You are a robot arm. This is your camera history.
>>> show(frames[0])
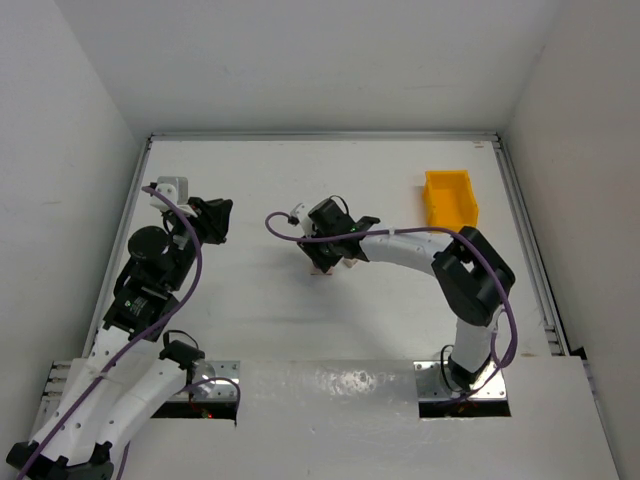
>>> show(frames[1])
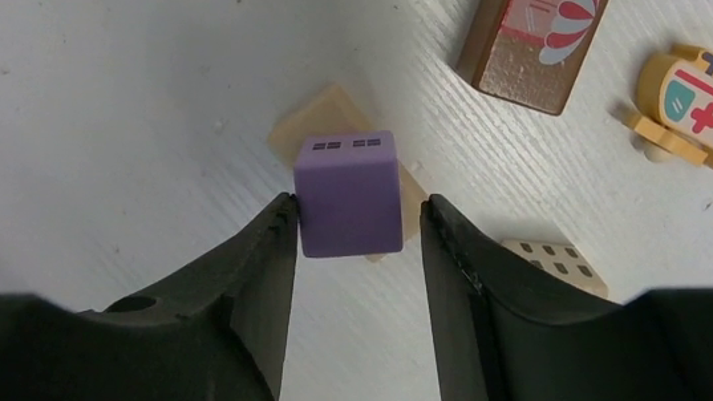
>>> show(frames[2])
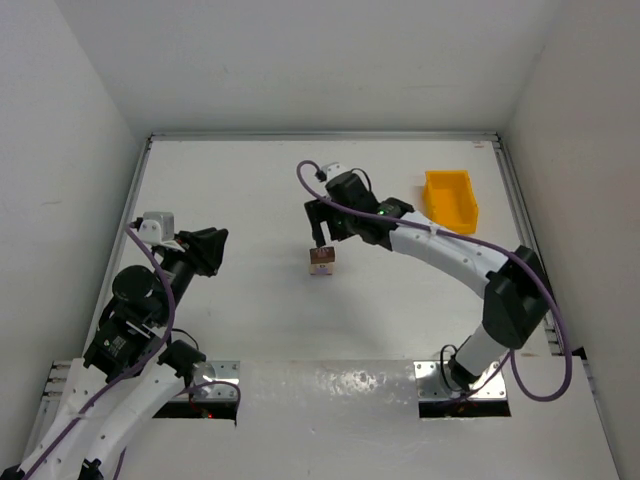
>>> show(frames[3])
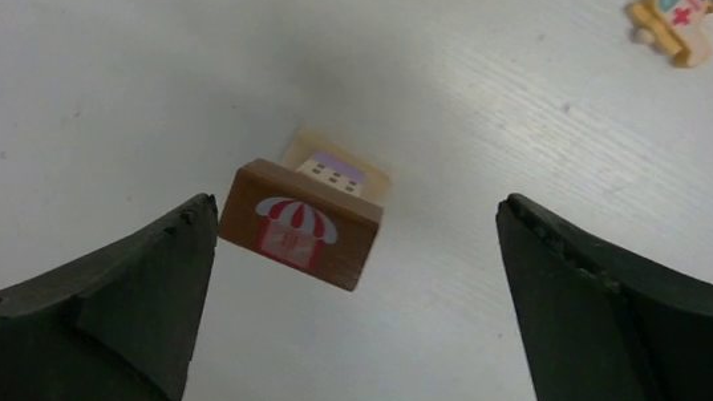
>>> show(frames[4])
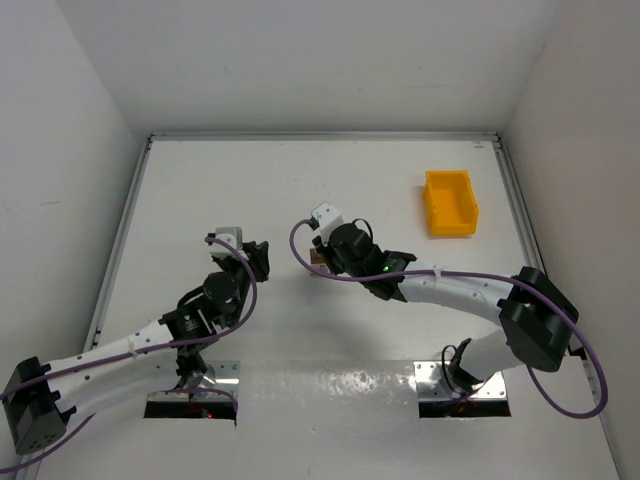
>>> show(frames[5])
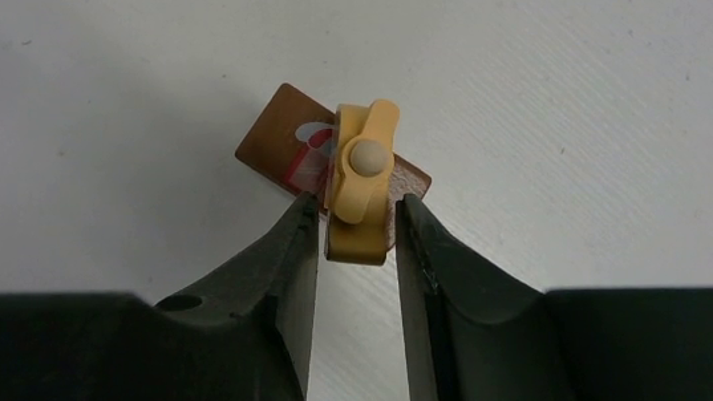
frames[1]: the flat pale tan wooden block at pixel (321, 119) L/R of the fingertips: Left.
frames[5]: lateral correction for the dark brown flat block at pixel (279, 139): 1.0 inches left.
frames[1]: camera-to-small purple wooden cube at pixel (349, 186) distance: 5.9 inches.
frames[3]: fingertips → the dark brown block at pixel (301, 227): 2.3 inches.
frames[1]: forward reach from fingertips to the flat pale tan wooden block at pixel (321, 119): 1.4 inches.
